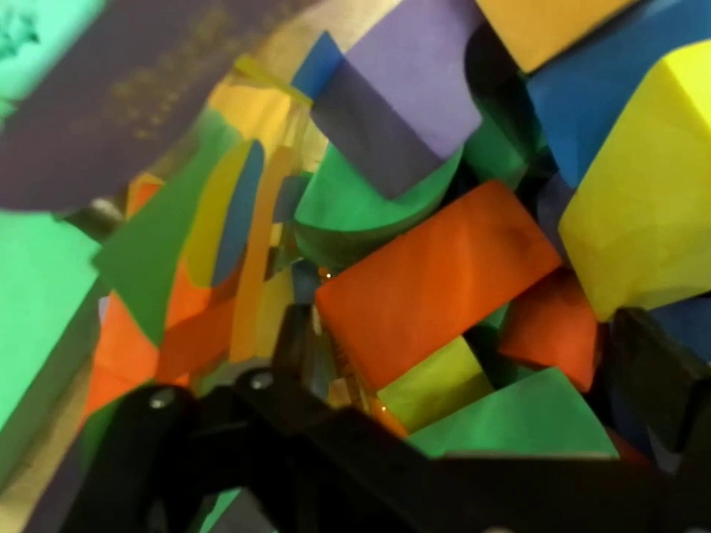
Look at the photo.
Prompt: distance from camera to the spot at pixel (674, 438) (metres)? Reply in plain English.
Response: The camera sees the spot at pixel (674, 438) at a depth of 0.127 metres.

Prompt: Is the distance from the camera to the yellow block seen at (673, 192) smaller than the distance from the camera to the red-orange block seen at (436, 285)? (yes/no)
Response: Yes.

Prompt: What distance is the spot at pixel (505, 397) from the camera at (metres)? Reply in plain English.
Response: The z-distance from the camera to the spot at pixel (505, 397) is 0.170 metres.

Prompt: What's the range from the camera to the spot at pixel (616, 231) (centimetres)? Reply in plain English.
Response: The estimated depth of the spot at pixel (616, 231) from the camera is 13.8 centimetres.

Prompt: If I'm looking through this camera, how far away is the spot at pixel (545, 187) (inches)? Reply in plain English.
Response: Seen from the camera, the spot at pixel (545, 187) lies at a depth of 7.0 inches.

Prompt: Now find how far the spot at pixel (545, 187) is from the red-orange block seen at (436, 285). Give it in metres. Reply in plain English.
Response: The spot at pixel (545, 187) lies at a distance from the red-orange block seen at (436, 285) of about 0.049 metres.

